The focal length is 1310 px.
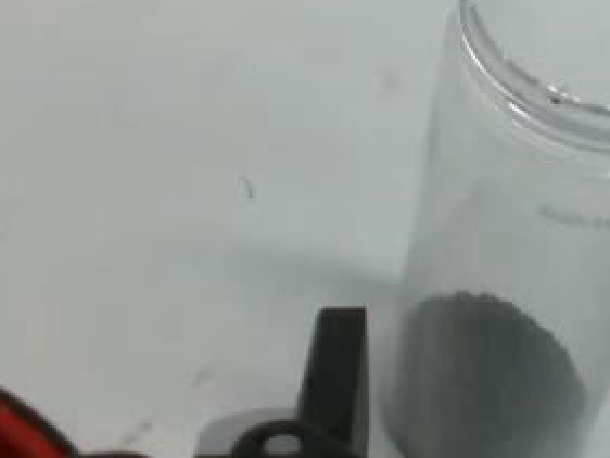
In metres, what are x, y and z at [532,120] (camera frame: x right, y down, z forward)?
(0.043, -0.021, 0.245)

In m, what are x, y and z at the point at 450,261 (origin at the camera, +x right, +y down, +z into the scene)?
(0.033, 0.008, 0.297)

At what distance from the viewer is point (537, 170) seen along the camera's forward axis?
0.254m

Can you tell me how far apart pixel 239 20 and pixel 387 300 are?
0.130 metres

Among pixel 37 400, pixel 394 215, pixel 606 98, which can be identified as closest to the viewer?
pixel 606 98

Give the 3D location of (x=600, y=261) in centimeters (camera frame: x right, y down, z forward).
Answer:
(6.3, 0.7, 27.4)

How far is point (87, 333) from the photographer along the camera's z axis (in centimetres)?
41.3

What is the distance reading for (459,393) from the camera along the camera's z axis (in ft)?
1.103

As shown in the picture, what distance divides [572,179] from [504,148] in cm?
1.4

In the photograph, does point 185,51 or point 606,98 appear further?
point 185,51

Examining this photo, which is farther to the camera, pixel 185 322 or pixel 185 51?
pixel 185 51

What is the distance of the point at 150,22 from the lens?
484 mm

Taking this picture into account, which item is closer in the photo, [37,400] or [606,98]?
[606,98]

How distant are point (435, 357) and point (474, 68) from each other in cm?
10.2

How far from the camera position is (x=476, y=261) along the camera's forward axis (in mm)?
289

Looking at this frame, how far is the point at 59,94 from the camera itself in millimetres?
464

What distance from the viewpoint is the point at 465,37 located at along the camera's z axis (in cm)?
25.2

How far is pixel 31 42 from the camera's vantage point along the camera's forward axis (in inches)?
18.78

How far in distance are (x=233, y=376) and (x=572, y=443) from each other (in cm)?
10.5

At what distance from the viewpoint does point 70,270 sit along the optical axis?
0.425m

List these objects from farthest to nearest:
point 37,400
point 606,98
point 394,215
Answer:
point 394,215 > point 37,400 > point 606,98

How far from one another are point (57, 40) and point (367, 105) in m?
0.112
